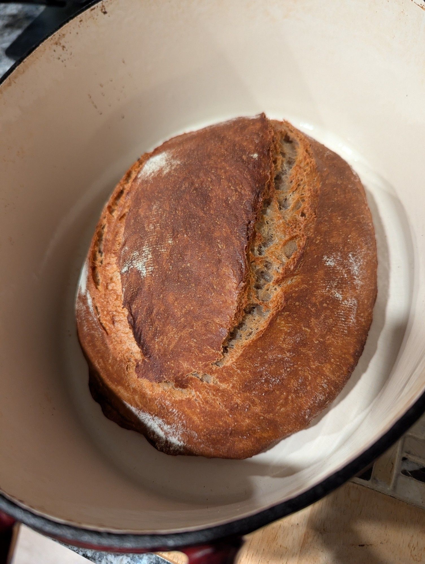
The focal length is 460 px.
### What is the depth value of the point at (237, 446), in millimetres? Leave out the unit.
270

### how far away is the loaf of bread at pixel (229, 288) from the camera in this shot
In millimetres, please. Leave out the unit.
255

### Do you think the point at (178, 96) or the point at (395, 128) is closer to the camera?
point at (395, 128)

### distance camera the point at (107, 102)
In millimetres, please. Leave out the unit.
349

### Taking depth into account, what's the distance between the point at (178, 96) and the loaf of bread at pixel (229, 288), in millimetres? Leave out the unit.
193

